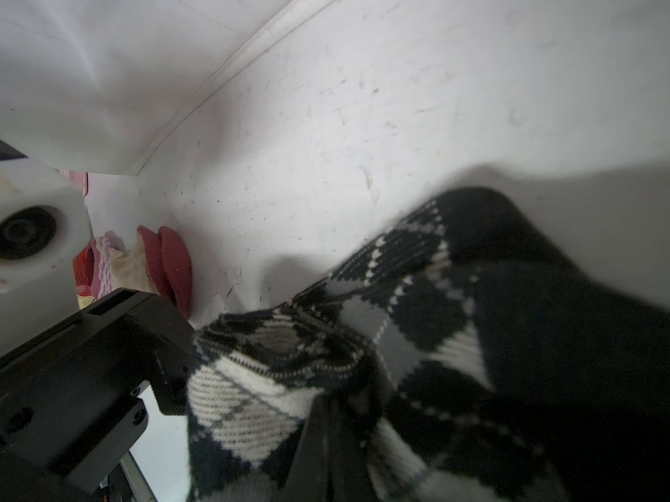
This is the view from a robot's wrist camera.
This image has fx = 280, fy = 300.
Find the depth of the spot at pixel (542, 171). I need it in millimeters. No need to be exact. Leave out the unit.

65

Is the spot at pixel (218, 133) or the spot at pixel (58, 228) the nearer one?

spot at pixel (58, 228)

I need to know: is the spot at pixel (164, 62) over 60 mm from the camera? Reply YES or NO.

YES

For the log: distance between the spot at pixel (215, 405) and the spot at pixel (218, 133), in millimeters? No need to be exact. Leave out the unit.

133

Does the spot at pixel (256, 141) lie beyond 310 mm of the camera? Reply YES or NO.

NO

How far from the camera would you say the spot at pixel (128, 360) is, in millimeters? No need to be exact. Leave out the unit.

143

